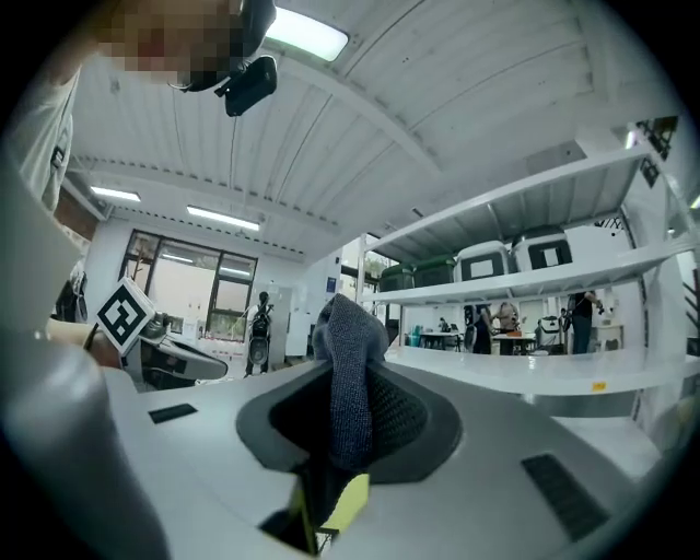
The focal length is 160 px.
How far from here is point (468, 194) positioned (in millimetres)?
2729

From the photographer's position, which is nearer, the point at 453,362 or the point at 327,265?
the point at 453,362

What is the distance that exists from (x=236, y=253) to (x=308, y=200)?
2.678 metres

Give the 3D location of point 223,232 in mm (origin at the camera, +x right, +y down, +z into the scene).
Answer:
(-3052, -1179, 3361)

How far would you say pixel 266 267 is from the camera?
398.0cm

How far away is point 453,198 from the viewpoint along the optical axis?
2997mm

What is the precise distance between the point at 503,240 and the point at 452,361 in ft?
3.010

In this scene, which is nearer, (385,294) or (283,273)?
(385,294)

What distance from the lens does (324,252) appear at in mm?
3630

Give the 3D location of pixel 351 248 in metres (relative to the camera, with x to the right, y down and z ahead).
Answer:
(0.039, -1.124, 5.689)

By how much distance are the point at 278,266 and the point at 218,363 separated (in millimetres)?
4340

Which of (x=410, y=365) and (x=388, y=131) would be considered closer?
(x=410, y=365)

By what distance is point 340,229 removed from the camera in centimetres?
293.9

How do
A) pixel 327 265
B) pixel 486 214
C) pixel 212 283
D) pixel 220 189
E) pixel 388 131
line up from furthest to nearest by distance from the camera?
1. pixel 327 265
2. pixel 212 283
3. pixel 220 189
4. pixel 388 131
5. pixel 486 214

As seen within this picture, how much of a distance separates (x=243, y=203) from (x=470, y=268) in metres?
2.785

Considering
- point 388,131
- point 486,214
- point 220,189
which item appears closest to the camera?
point 486,214

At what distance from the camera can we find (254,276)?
3.792 metres

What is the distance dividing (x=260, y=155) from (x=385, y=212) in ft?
5.575

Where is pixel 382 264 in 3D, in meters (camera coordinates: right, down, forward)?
(1.243, -0.672, 6.428)

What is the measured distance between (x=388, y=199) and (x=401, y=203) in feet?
0.804

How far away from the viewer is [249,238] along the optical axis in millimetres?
3711

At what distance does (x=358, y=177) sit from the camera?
1832 millimetres

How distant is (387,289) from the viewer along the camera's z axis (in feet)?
4.097
